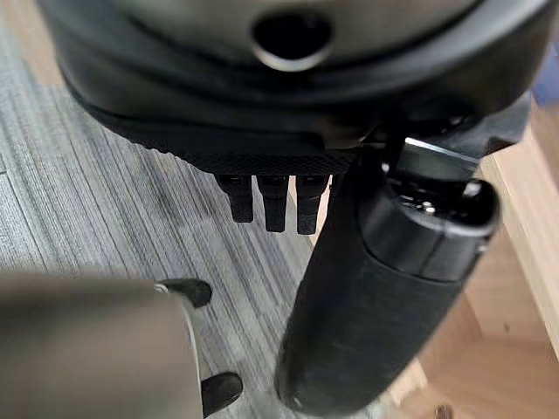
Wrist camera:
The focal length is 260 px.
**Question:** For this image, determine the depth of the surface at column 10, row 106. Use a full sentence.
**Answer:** In this image, the depth of the surface at column 10, row 106 is roughly 48.7 cm.

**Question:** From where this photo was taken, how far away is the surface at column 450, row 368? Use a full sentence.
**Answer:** The z-distance from the camera to the surface at column 450, row 368 is 57.8 cm.

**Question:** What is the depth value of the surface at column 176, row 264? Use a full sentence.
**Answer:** The range from the camera to the surface at column 176, row 264 is 54.6 cm.

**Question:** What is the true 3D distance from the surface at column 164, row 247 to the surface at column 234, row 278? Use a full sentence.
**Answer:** The Euclidean distance from the surface at column 164, row 247 to the surface at column 234, row 278 measures 15.8 cm.

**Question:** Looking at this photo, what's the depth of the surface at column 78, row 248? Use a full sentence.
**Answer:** The distance between the lens and the surface at column 78, row 248 is 49.7 cm.

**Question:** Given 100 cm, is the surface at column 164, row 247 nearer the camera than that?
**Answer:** yes

